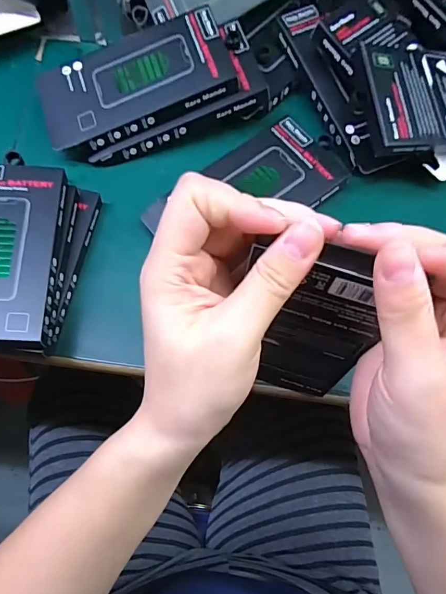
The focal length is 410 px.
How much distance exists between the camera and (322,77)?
0.389 meters

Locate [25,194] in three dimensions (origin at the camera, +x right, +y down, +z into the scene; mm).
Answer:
(-142, -68, 305)

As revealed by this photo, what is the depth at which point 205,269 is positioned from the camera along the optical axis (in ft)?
0.632

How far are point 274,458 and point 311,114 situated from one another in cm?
36.4

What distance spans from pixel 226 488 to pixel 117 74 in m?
0.452

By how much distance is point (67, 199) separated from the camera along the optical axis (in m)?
0.320

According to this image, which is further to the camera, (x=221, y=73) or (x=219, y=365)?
(x=221, y=73)

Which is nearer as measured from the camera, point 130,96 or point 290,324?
point 290,324

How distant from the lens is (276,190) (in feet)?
1.162

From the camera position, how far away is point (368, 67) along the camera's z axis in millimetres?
341

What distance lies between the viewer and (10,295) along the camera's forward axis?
0.270m

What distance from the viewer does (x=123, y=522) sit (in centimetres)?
20.2

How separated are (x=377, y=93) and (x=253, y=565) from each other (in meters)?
0.424

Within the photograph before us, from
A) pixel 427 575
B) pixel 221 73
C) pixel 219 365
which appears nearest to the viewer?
pixel 219 365

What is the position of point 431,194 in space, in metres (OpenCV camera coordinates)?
(0.172, -0.078, 0.384)

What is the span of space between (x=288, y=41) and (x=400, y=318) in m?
0.313

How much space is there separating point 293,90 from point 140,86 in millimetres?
134

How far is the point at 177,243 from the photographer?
17.7cm

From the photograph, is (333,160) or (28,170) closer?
(28,170)

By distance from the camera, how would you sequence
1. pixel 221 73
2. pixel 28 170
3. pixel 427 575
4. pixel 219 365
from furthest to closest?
pixel 221 73
pixel 28 170
pixel 427 575
pixel 219 365

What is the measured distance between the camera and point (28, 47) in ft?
1.367

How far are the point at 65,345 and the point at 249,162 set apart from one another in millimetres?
207

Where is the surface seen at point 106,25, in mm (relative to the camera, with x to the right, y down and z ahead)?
(-106, -228, 415)
